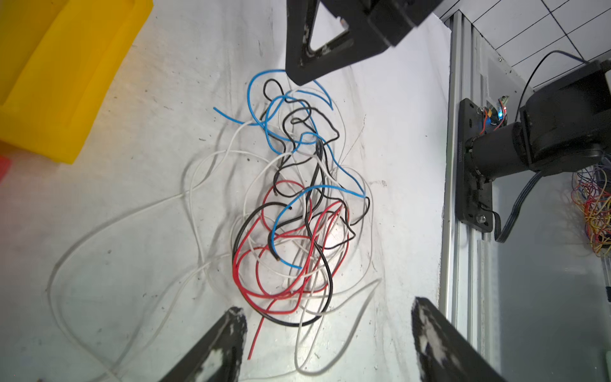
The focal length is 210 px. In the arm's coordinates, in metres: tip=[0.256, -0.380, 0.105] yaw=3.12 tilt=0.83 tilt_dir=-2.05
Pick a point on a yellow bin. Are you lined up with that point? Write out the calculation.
Yellow bin: at (66, 41)
Where the gripper would land if it went straight down: (269, 286)
Gap right in the picture ≈ -0.121 m
Gap up in the picture ≈ 0.119 m
Picture right, in the arm's axes = (cos(yaw), sin(yaw)) = (cos(3.12), sin(3.12)) = (-1.000, 0.022)
Picture up, in the arm's axes = (-sin(yaw), cos(yaw)) = (-0.022, -1.000)
Move = gap right · picture right + gap up · picture up = -0.121 · (-1.000, 0.022) + 0.119 · (-0.022, -1.000) = (0.118, -0.122) m
Target = tip + move = (0.256, -0.380) + (0.118, -0.122) = (0.374, -0.502) m
Length of the move = √(0.118² + (-0.122)²) = 0.170 m
Lined up (within 0.02 m)? 0.170 ≥ 0.02, so no
